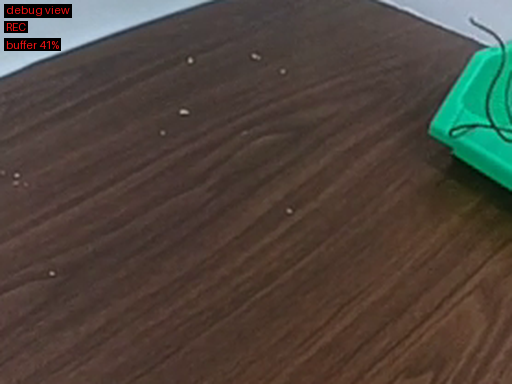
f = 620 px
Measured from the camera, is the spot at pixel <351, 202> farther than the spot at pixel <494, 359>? yep
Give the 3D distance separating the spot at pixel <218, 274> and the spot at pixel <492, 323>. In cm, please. 15.5cm
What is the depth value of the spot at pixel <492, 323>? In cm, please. 31.7cm
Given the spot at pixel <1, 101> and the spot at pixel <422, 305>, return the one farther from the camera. the spot at pixel <1, 101>
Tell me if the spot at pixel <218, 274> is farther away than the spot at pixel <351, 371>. yep
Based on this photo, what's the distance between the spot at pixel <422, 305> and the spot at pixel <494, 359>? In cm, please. 5.0cm
